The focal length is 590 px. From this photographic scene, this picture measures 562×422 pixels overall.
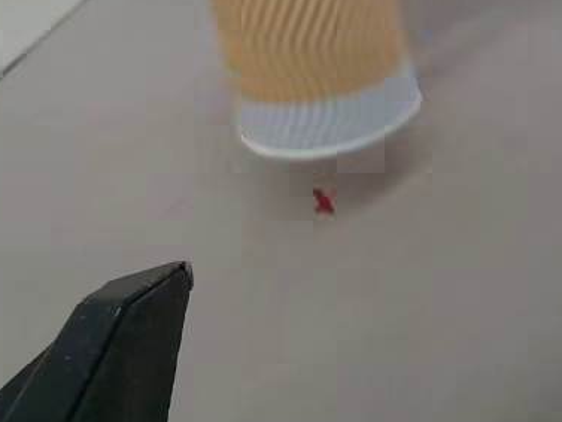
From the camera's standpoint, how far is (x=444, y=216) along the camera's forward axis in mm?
206

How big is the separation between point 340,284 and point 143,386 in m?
0.123

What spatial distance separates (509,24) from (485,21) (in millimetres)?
12

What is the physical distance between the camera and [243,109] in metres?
0.199

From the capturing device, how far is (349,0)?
174mm

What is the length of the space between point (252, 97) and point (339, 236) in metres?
0.057

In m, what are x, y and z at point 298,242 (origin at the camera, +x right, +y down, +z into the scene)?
(0.007, 0.012, 0.212)

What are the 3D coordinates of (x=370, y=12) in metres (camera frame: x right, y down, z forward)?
(0.027, -0.060, 0.178)

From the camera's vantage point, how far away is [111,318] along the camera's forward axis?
7.3 cm

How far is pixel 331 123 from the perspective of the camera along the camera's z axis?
18.9cm

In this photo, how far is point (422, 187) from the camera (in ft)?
0.713

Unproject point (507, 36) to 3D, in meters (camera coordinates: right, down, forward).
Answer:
(0.106, -0.082, 0.270)

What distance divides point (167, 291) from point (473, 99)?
0.190m

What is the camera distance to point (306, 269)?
8.01 inches

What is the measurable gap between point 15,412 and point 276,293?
13.9cm

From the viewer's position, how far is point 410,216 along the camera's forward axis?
0.687ft

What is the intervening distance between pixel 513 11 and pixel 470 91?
0.225 feet

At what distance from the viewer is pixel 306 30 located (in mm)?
175
